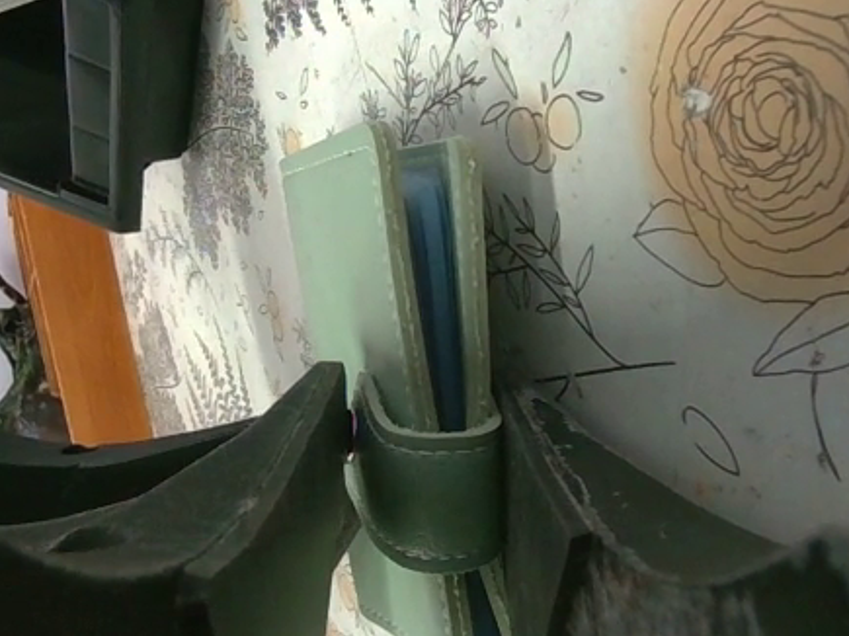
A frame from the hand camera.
What is the distance that the fingertips are from the closing strap at pixel (426, 477)?
=> 0.025 meters.
